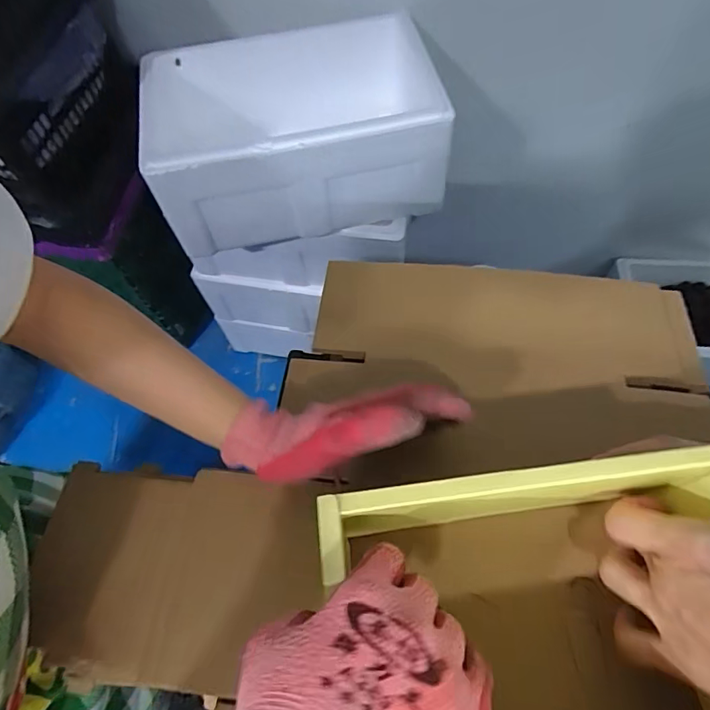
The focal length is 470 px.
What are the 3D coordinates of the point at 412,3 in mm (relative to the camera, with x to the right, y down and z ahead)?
(95, -577, 765)

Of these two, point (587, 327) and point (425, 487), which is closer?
point (425, 487)

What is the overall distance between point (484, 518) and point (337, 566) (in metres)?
0.15

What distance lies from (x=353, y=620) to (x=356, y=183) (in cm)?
70.2

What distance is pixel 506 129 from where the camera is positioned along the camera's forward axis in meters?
1.10

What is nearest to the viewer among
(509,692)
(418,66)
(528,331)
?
(509,692)

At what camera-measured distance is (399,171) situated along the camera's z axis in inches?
29.89

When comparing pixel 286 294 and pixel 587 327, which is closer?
pixel 587 327

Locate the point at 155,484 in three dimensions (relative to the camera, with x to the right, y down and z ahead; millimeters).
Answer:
(-154, 100, 368)

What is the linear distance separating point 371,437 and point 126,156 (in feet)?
3.10

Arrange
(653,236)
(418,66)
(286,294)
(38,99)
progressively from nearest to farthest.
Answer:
1. (38,99)
2. (418,66)
3. (286,294)
4. (653,236)

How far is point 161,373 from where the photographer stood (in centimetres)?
31.6

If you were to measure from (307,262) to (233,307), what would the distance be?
12.99 inches

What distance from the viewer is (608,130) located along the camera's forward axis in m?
1.08

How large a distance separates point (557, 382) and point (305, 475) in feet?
0.75

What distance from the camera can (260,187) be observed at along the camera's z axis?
2.433 ft

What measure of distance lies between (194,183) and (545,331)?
1.865ft

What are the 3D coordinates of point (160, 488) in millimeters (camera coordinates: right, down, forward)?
(-150, 103, 367)

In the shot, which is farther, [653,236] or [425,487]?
[653,236]

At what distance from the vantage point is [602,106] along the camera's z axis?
1022 mm

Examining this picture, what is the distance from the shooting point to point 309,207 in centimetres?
80.0

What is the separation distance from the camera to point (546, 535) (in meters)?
0.33

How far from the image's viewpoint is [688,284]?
1358 mm
